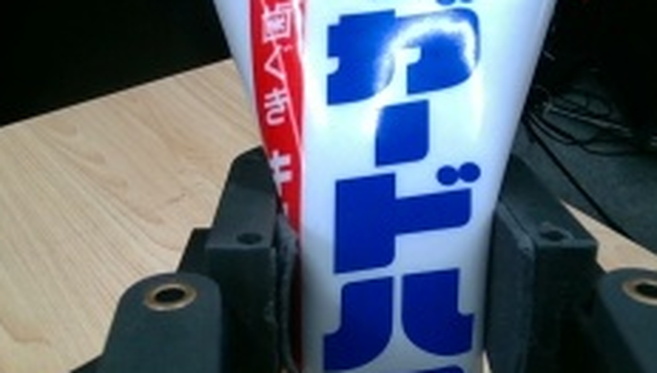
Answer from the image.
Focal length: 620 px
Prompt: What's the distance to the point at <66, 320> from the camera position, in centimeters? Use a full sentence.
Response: Looking through the camera, the point at <66, 320> is about 34.1 centimeters away.

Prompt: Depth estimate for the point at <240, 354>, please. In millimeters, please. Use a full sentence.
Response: Along the camera's viewing axis, the point at <240, 354> is 77 millimeters out.

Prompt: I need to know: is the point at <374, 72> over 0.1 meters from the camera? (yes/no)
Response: no

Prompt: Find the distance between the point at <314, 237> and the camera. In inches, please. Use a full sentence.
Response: Measured from the camera, the point at <314, 237> is 3.2 inches away.

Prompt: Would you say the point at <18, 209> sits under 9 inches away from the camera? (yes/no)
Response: no

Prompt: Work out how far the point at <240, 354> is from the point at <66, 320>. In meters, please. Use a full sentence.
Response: The point at <240, 354> and the point at <66, 320> are 0.300 meters apart.

